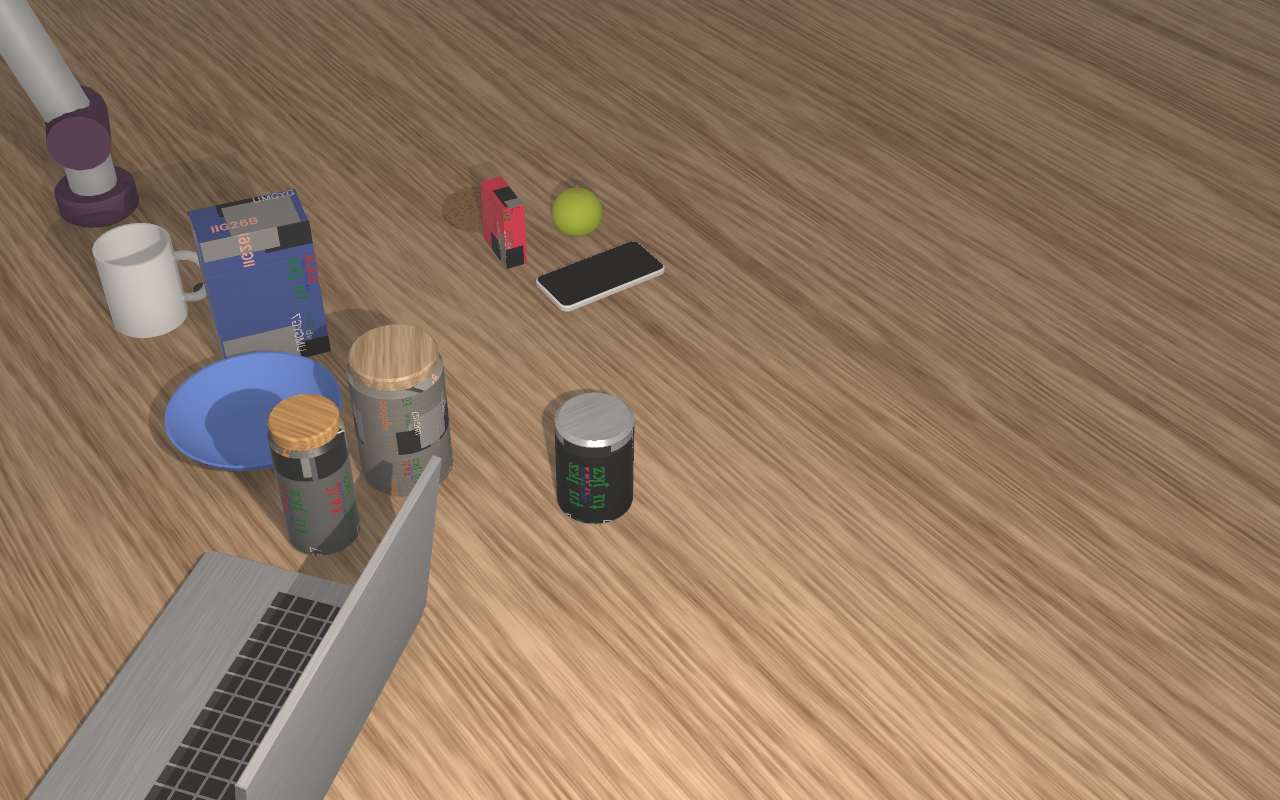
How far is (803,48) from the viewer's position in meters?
2.075

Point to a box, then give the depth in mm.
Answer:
(261, 275), 1452 mm

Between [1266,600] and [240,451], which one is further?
[240,451]

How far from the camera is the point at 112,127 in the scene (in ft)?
6.177

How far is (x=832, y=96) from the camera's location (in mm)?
1974

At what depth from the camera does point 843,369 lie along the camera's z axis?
60.65 inches

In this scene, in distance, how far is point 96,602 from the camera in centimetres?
128.3

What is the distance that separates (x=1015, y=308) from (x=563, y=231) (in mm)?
533

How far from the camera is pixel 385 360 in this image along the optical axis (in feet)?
4.284

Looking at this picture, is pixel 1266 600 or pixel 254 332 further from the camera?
pixel 254 332

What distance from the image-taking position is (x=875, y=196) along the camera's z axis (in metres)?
1.791

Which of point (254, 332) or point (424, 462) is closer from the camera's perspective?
point (424, 462)

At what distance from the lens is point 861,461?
4.707ft

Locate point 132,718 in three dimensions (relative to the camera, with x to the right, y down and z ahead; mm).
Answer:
(-419, 263, 1177)

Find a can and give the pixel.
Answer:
(594, 457)

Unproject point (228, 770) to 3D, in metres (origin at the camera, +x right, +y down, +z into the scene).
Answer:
(-0.329, 0.296, 1.140)

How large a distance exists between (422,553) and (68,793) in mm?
331

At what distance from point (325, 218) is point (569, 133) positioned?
13.94 inches

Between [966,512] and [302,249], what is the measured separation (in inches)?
28.13
